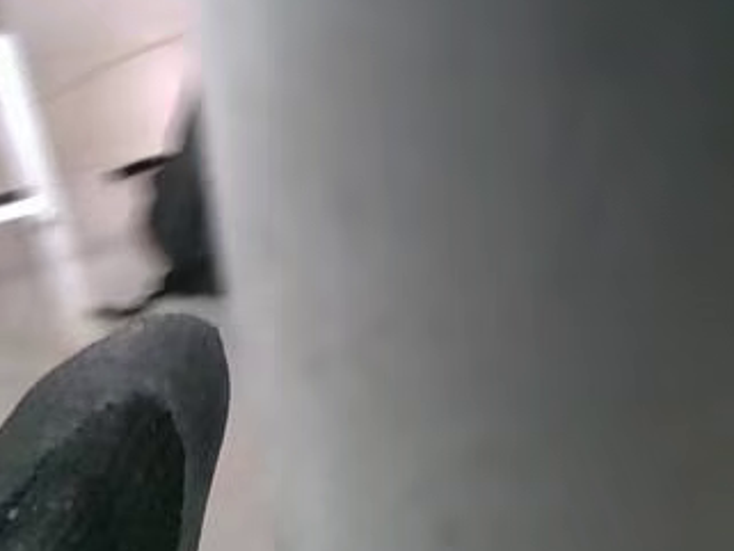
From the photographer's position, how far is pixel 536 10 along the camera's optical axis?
1.58 inches

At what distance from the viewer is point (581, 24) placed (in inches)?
1.57

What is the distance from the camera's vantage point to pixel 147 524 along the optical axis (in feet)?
0.258

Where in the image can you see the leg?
(675, 220)

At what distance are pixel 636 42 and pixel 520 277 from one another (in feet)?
0.042

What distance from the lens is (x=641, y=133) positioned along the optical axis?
0.041 m

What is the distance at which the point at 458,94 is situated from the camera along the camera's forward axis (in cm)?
4.3

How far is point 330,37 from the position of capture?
0.045 metres

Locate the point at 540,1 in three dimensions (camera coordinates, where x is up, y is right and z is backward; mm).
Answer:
(12, 8, -40)

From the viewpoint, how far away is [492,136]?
43mm

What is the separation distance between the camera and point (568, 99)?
41 millimetres

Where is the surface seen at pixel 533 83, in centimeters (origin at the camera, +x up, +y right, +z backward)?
(0.9, 0.8, -4.1)
